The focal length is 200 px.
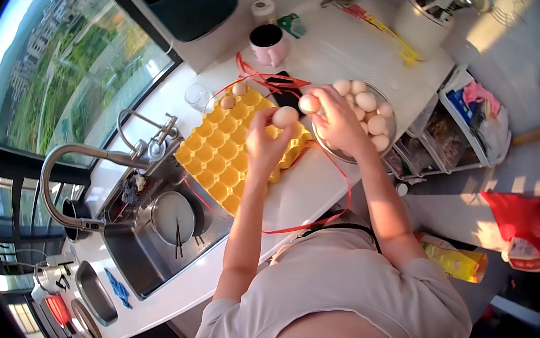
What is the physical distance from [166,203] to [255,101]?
560mm

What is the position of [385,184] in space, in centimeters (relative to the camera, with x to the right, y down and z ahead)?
(20.1, 3.0, 31.2)

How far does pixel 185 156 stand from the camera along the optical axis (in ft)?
1.810

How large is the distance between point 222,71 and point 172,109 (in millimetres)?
209

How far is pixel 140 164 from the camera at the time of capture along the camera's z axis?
588 mm

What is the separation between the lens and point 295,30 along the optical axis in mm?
523

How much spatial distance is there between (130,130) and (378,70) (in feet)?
3.072

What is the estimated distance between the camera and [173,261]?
0.771 metres

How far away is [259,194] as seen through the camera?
36.5cm

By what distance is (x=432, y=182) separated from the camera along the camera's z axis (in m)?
0.982

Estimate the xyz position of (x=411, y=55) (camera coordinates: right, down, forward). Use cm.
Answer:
(45.1, -36.0, 45.2)

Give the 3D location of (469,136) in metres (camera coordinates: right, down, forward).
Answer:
(0.698, -0.099, 0.440)

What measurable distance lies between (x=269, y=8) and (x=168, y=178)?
2.509ft

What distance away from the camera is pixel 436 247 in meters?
0.935

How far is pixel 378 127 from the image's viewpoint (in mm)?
420

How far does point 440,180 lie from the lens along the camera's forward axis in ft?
2.815

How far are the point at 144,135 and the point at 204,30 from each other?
1.553ft
